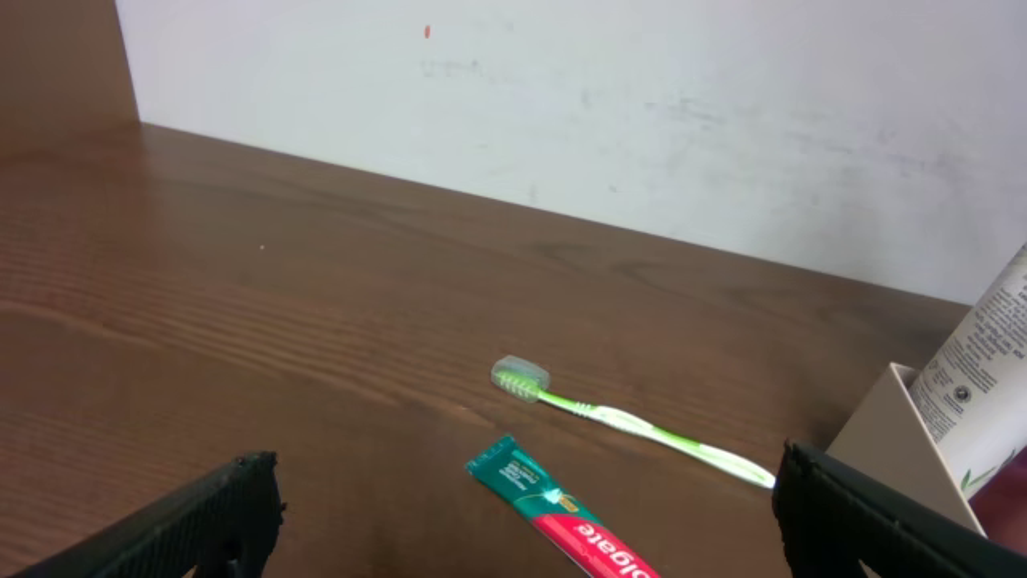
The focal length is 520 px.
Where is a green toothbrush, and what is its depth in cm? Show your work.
Position in the image: (519, 376)
Opposite edges: (493, 366), (764, 487)
Size in pixels = √((764 − 493)² + (487 − 366)²) = 297 px
Actual size ≈ 18.8 cm
Depth = focal length × actual size ÷ size in pixels = 520 × 18.8 ÷ 297 = 32.9 cm
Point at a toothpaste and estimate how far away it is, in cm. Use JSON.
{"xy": [504, 468], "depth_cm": 29.1}
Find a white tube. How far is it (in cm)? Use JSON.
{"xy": [968, 390], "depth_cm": 24.2}
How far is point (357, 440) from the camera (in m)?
0.300
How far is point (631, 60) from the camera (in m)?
0.529
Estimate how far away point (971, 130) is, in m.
0.515
